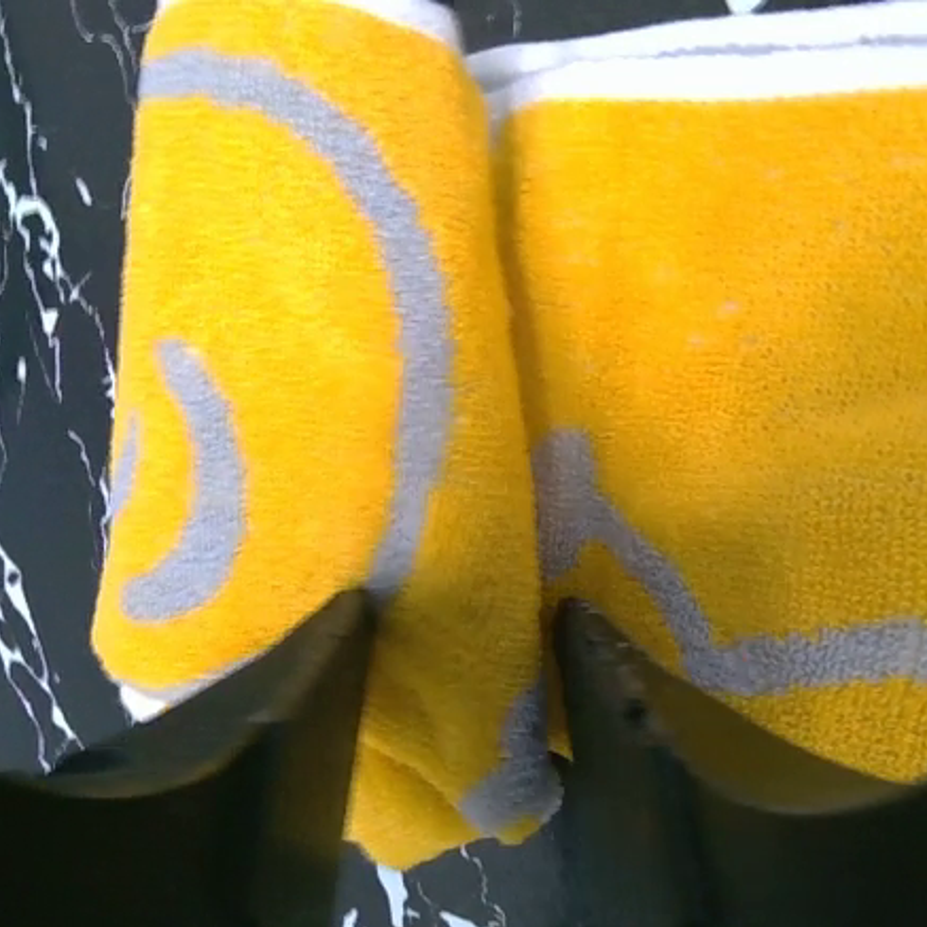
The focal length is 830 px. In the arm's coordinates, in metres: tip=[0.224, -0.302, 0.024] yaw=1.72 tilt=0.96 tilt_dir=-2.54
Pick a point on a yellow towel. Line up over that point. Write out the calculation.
Yellow towel: pixel (807, 404)
Spot straight below the gripper: (463, 624)
Error right in the image: about 0.057 m
Error up in the image: about 0.038 m
Image right, in the arm's axes = (cos(yaw), sin(yaw)) = (cos(1.72), sin(1.72)) = (-0.149, 0.989)
Image up, in the arm's axes = (-sin(yaw), cos(yaw)) = (-0.989, -0.149)
Move = error right * image right + error up * image up = 0.057 * (-0.149, 0.989) + 0.038 * (-0.989, -0.149) = (-0.046, 0.051) m
Target = tip + move = (0.224, -0.302) + (-0.046, 0.051) = (0.178, -0.251) m
Length of the move = sqrt((-0.046)^2 + 0.051^2) = 0.069 m
Lined up before moving (within 0.02 m)? 0.069 >= 0.02, so no
